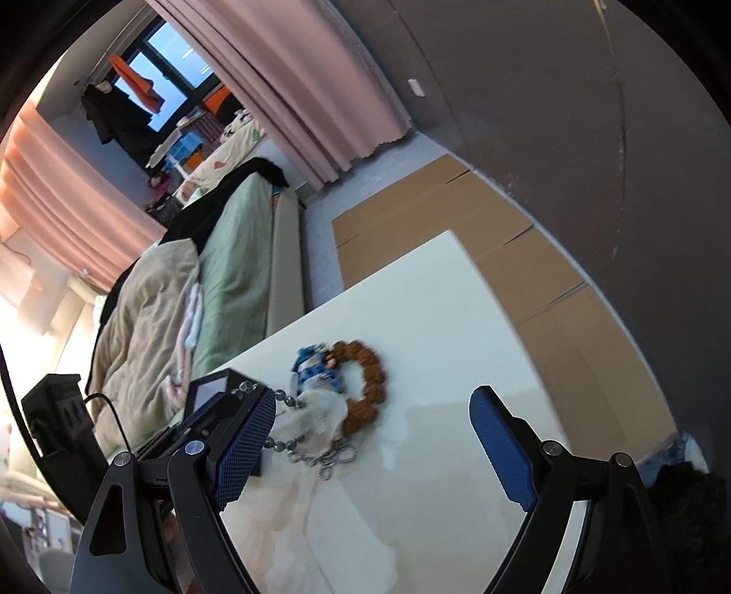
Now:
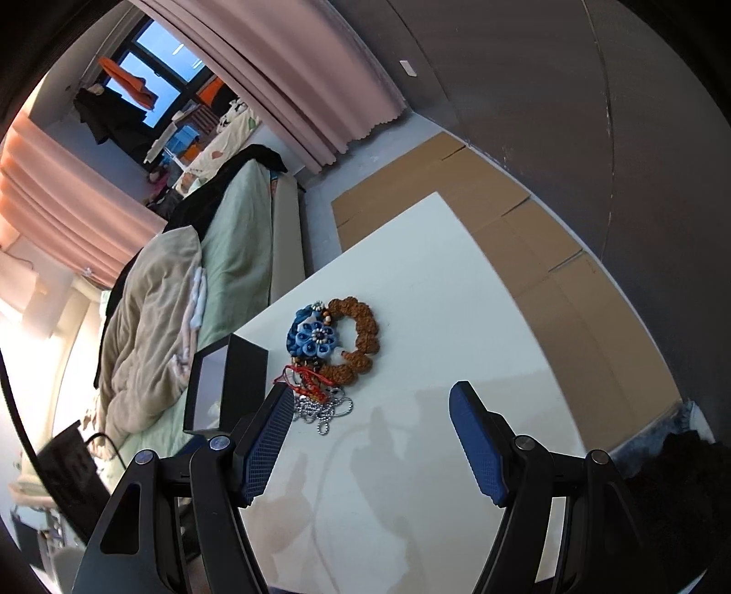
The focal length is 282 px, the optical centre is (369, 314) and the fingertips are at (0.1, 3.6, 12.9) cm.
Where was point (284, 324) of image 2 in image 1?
[284, 360]
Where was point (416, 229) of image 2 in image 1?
[427, 273]
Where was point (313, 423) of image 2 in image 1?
[314, 467]
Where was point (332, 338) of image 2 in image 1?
[336, 383]
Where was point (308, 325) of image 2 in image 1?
[311, 369]
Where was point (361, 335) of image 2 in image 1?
[368, 384]
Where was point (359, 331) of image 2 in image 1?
[366, 380]
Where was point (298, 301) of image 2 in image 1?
[298, 338]
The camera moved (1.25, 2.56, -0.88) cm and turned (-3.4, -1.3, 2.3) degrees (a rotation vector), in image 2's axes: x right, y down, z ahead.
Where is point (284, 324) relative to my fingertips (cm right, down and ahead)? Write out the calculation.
Match in image 1: (284, 360)
Lens distortion: too large to triangulate
Estimated depth: about 33.0 cm
Right of the camera: about -10.3 cm
Down from the camera: about 1.3 cm
From the fingertips = (right, down, depth) - fingertips = (-10.3, 1.3, 33.0) - (0.1, 3.6, 12.9) = (-10.4, -2.3, 20.1) cm
Between the fingers? no
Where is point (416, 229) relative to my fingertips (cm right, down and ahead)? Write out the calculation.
Match in image 1: (427, 273)
Lens distortion: too large to triangulate
Estimated depth: about 26.9 cm
Right of the camera: about 4.7 cm
Down from the camera: about -8.5 cm
From the fingertips = (right, down, depth) - fingertips = (4.7, -8.5, 26.9) - (0.1, 3.6, 12.9) = (4.6, -12.1, 14.0) cm
Between the fingers? no
